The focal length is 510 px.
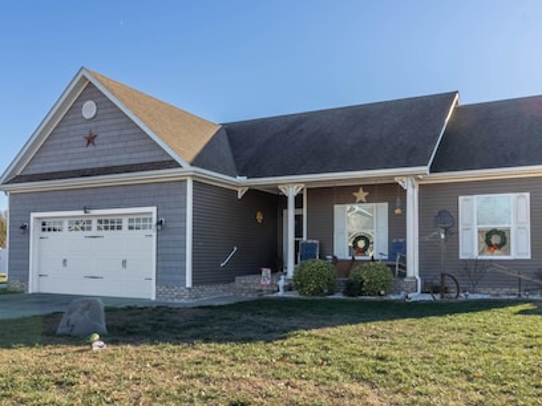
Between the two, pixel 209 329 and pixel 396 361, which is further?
pixel 209 329

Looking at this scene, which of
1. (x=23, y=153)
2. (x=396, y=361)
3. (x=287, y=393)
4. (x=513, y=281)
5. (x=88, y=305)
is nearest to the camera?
(x=287, y=393)

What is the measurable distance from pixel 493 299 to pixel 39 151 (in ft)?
43.8

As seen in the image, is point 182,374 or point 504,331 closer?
point 182,374

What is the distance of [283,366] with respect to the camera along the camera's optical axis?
568 centimetres

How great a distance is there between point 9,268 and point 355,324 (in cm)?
1181

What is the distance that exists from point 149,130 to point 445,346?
950cm

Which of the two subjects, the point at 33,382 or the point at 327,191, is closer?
the point at 33,382

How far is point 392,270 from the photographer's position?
1399 centimetres

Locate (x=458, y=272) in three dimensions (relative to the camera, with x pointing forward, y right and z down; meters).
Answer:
(13.58, 4.90, 1.83)

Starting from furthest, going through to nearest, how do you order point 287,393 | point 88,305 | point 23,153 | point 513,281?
point 23,153 > point 513,281 > point 88,305 > point 287,393

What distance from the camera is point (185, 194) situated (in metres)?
13.0

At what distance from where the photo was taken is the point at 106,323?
8.85m

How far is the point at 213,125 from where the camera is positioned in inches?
723

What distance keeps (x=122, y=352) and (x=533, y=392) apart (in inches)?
182

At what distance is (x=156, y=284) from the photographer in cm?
1314

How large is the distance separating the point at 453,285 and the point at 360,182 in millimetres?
3636

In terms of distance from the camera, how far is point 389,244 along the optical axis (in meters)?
14.3

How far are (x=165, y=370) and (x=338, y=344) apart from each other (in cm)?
249

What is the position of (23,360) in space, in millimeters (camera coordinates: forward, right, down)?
(5909, -2962, 1880)

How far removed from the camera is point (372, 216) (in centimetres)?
1475

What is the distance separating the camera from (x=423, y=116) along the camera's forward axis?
50.9ft

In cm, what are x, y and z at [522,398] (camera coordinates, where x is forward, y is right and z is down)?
(455, 221, 173)
